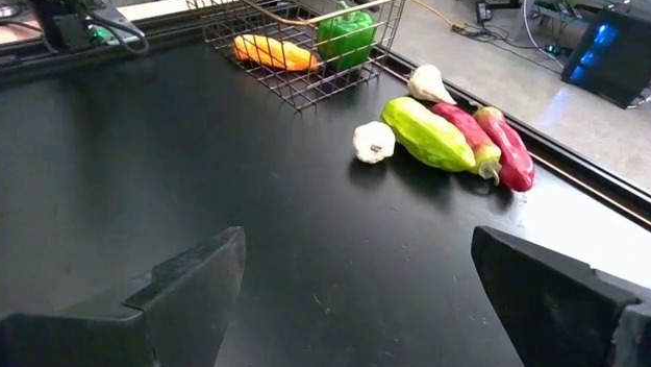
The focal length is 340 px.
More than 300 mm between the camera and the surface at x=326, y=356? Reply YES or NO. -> NO
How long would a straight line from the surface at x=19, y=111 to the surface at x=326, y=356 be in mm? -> about 441 mm
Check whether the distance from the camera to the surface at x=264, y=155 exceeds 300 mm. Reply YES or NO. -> YES
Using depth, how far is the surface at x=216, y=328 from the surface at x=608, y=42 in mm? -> about 2955 mm
